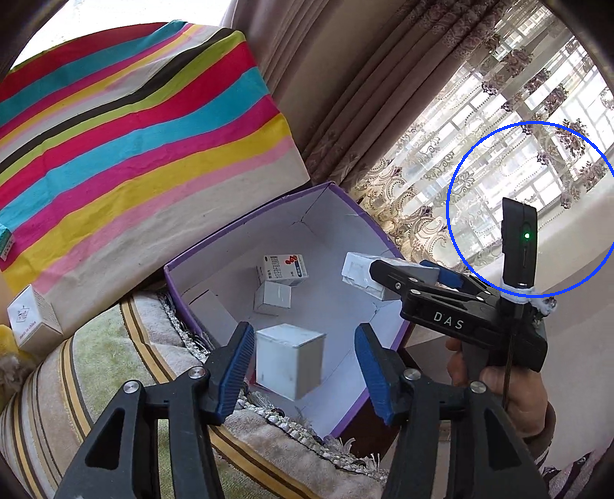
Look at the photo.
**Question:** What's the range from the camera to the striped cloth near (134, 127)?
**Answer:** 0.250m.

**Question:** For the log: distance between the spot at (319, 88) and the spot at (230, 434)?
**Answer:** About 0.984m, straight-line.

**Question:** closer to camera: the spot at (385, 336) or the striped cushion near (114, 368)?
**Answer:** Going with the striped cushion near (114, 368).

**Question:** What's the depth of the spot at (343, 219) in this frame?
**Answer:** Estimated at 0.405m.

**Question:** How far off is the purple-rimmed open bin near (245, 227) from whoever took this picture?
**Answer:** Estimated at 0.283m.

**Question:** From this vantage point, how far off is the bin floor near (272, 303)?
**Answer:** The depth is 0.307m.

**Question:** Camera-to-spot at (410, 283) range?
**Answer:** Around 0.160m.

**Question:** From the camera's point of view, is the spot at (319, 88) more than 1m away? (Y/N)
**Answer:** N

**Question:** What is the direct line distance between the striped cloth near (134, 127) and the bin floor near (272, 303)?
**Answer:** approx 0.350m

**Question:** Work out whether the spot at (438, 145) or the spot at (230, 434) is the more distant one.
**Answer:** My answer is the spot at (438, 145).

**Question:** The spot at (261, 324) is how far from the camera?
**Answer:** The depth is 0.328m.

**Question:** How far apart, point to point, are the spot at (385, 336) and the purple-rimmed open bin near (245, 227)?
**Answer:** About 0.253m, straight-line.

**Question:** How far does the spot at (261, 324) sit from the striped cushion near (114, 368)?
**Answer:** My estimate is 0.235m.

